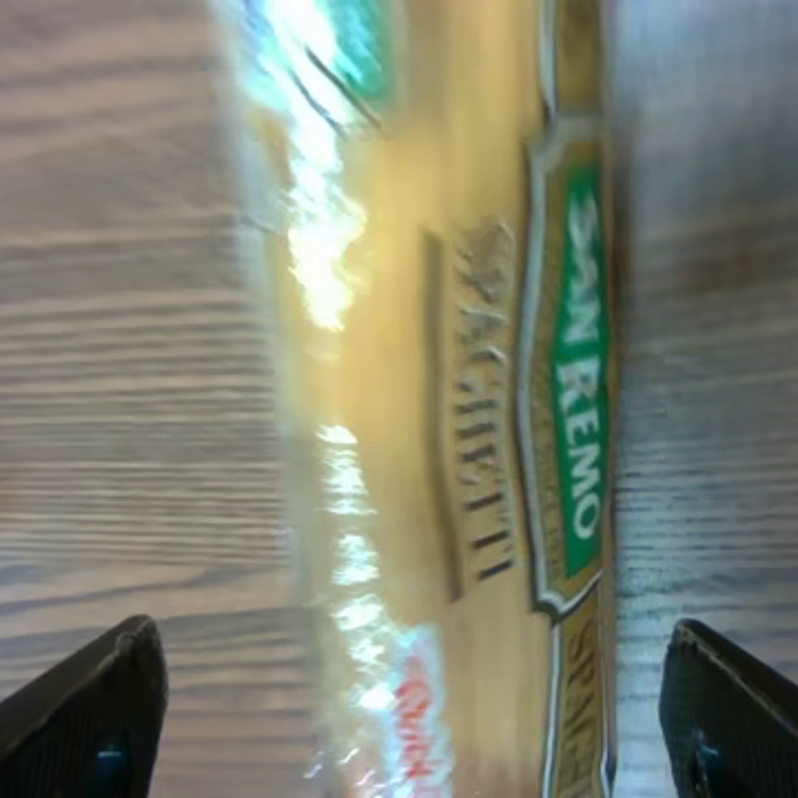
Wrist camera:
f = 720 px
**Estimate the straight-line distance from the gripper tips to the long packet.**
The separation between the fingertips and the long packet measures 7 cm.

